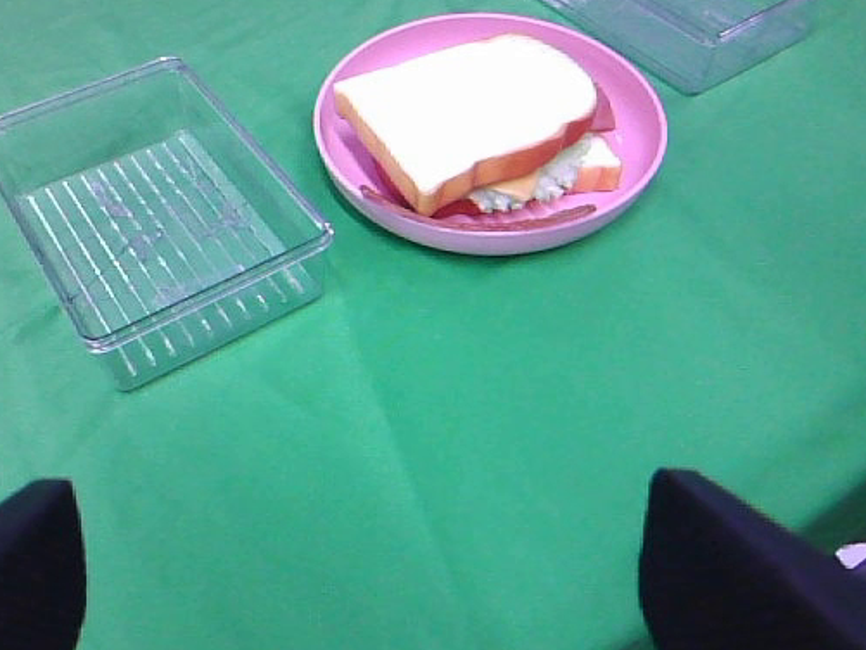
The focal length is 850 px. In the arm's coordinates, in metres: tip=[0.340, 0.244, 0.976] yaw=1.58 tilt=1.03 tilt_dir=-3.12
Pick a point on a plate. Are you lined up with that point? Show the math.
Plate: pixel (567, 218)
Going straight down, the gripper lands: below the image
Offset right in the image: about 0.114 m
Offset up in the image: about 0.275 m
Image right, in the arm's axes = (cos(yaw), sin(yaw)) = (cos(1.58), sin(1.58)) = (-0.009, 1.000)
Image up, in the arm's axes = (-sin(yaw), cos(yaw)) = (-1.000, -0.009)
Move = offset right * image right + offset up * image up = 0.114 * (-0.009, 1.000) + 0.275 * (-1.000, -0.009) = (-0.276, 0.112) m
Target = tip + move = (0.340, 0.244) + (-0.276, 0.112) = (0.064, 0.356) m
Distance to move = sqrt((-0.276)^2 + 0.112^2) = 0.298 m
Lined up (within 0.02 m)? 0.298 >= 0.02, so no
